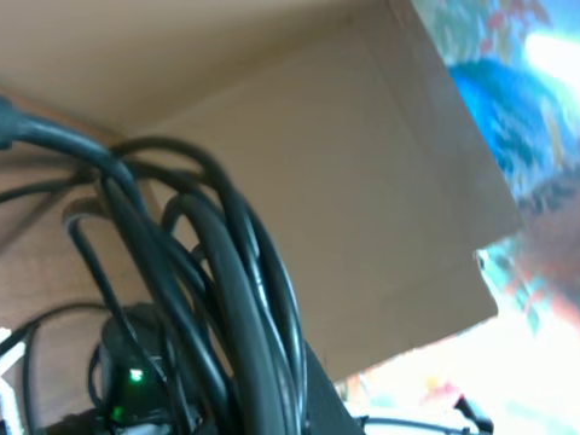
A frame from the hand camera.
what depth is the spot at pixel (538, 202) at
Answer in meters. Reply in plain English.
The depth of the spot at pixel (538, 202) is 2.28 m.
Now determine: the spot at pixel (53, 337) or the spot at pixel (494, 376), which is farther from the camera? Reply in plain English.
Checking the spot at pixel (53, 337) against the spot at pixel (494, 376), the farther from the camera turns out to be the spot at pixel (494, 376).
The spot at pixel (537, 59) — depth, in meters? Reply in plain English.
The spot at pixel (537, 59) appears at a camera distance of 2.30 m.
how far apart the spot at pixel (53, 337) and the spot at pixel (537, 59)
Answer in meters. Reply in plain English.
The spot at pixel (53, 337) and the spot at pixel (537, 59) are 2.74 m apart.
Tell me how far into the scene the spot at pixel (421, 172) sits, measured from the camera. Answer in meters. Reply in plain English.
The picture puts the spot at pixel (421, 172) at a depth of 0.91 m.
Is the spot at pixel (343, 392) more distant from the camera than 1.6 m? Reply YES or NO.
YES.
